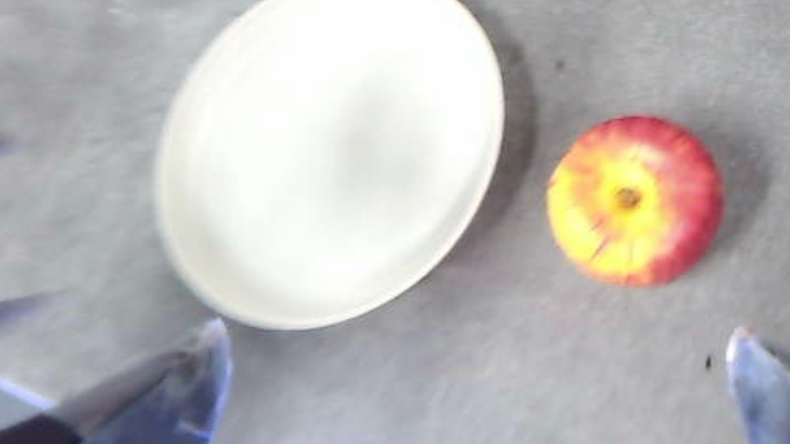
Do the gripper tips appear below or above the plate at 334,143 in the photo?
The gripper tips appear below the plate at 334,143 in the photo.

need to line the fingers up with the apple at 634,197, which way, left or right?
It's right for the apple at 634,197.

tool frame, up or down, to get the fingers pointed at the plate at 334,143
In the tool frame, the vertical direction toward the plate at 334,143 is down.

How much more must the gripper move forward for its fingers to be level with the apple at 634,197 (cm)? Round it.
Estimated 15 cm.

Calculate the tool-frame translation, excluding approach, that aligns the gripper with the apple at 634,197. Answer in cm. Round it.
Go 6 cm to the right and 3 cm down.

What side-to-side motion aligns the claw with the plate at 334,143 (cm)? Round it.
About 8 cm to the left, I think.

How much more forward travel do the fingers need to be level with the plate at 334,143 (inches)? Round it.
11 in more.

